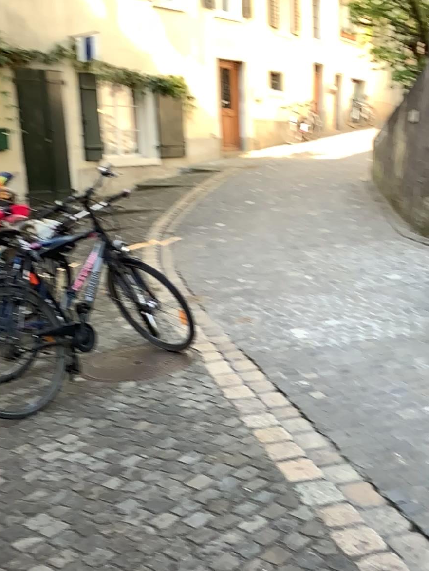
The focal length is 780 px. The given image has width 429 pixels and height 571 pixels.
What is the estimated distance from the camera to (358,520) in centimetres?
267

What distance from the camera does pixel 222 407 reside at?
154 inches

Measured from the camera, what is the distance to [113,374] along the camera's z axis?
4.58 m

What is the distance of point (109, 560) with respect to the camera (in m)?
2.56

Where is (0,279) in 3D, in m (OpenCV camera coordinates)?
(-1.14, -0.03, 4.15)

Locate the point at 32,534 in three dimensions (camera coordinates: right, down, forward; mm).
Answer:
(-664, 915, 2799)

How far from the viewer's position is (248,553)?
2.51 meters

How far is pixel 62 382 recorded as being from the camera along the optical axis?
14.6 ft

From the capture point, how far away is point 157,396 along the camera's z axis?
4159mm

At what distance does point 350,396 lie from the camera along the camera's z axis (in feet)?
13.0

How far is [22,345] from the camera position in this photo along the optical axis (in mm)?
4128
